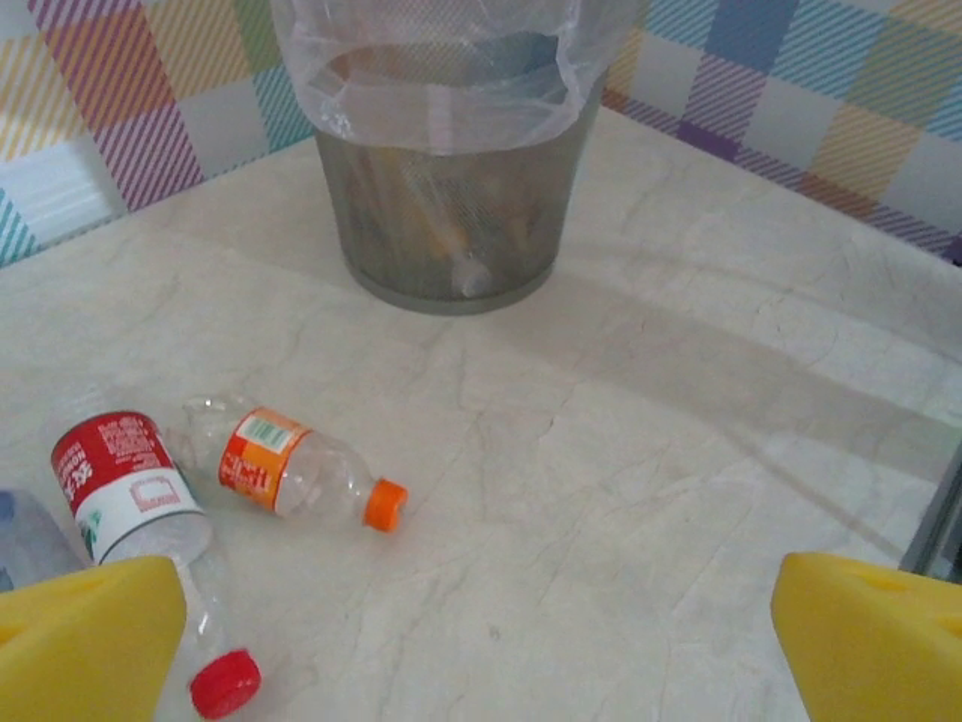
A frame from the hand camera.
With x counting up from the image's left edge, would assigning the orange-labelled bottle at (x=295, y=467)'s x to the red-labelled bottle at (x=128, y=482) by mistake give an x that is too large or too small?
too large
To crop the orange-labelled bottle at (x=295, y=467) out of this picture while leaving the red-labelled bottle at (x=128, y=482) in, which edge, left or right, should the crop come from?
right
